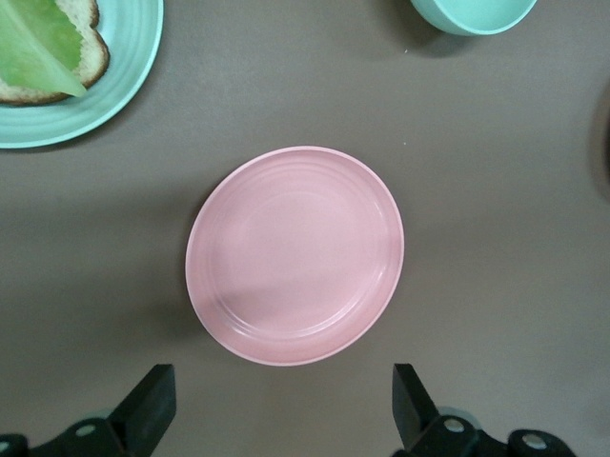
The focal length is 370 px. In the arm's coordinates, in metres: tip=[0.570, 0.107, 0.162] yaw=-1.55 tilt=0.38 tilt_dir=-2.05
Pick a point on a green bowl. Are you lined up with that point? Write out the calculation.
Green bowl: at (488, 14)
Where the gripper would land: (230, 256)
Gap right in the image ~ 0.234 m
Gap up in the image ~ 0.200 m
Image right, in the arm's axes = (cos(yaw), sin(yaw)) = (cos(-1.55), sin(-1.55)) = (0.021, -1.000)
Image up, in the arm's axes = (-sin(yaw), cos(yaw)) = (1.000, 0.021)
Move = gap right * image right + gap up * image up = 0.234 * (0.021, -1.000) + 0.200 * (1.000, 0.021) = (0.205, -0.230) m
Target = tip + move = (0.570, 0.107) + (0.205, -0.230) = (0.775, -0.123) m
Distance to move = sqrt(0.205**2 + (-0.230)**2) = 0.308 m
Lined up (within 0.02 m)? 0.308 >= 0.02, so no
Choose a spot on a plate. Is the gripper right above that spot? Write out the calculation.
Plate: at (295, 249)
Where the gripper would land: (230, 256)
Gap right in the image ~ 0.060 m
Gap up in the image ~ -0.001 m
Image right, in the arm's axes = (cos(yaw), sin(yaw)) = (cos(-1.55), sin(-1.55)) = (0.021, -1.000)
Image up, in the arm's axes = (-sin(yaw), cos(yaw)) = (1.000, 0.021)
Move = gap right * image right + gap up * image up = 0.060 * (0.021, -1.000) + (-0.001) * (1.000, 0.021) = (0.000, -0.060) m
Target = tip + move = (0.570, 0.107) + (0.000, -0.060) = (0.570, 0.047) m
Distance to move = sqrt(0.000**2 + (-0.060)**2) = 0.060 m
Lined up (within 0.02 m)? 0.060 >= 0.02, so no
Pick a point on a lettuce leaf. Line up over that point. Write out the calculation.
Lettuce leaf: at (41, 40)
Where the gripper would land: (230, 256)
Gap right in the image ~ -0.101 m
Gap up in the image ~ 0.156 m
Image right, in the arm's axes = (cos(yaw), sin(yaw)) = (cos(-1.55), sin(-1.55)) = (0.021, -1.000)
Image up, in the arm's axes = (-sin(yaw), cos(yaw)) = (1.000, 0.021)
Move = gap right * image right + gap up * image up = -0.101 * (0.021, -1.000) + 0.156 * (1.000, 0.021) = (0.154, 0.104) m
Target = tip + move = (0.570, 0.107) + (0.154, 0.104) = (0.724, 0.211) m
Distance to move = sqrt(0.154**2 + 0.104**2) = 0.186 m
Already lined up (within 0.02 m)? 0.186 >= 0.02, so no
